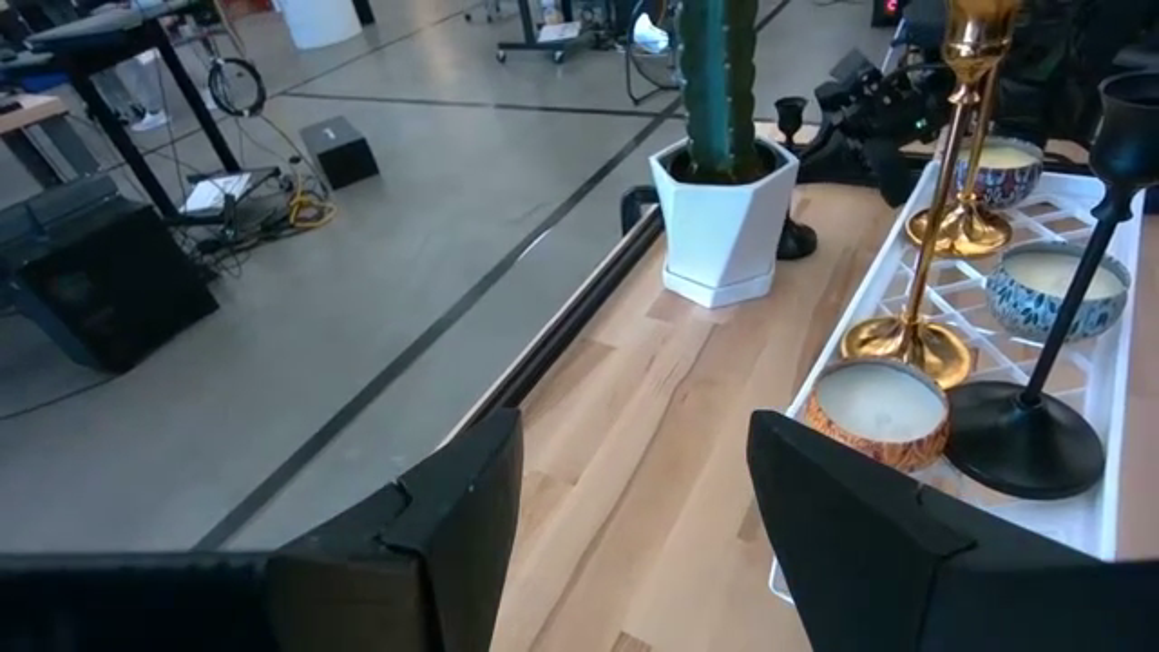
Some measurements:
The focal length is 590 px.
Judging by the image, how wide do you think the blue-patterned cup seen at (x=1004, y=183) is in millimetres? About 41mm.
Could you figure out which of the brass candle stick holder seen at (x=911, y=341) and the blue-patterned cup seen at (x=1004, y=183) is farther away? The blue-patterned cup.
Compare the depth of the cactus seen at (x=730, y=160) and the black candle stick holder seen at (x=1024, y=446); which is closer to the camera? The black candle stick holder.
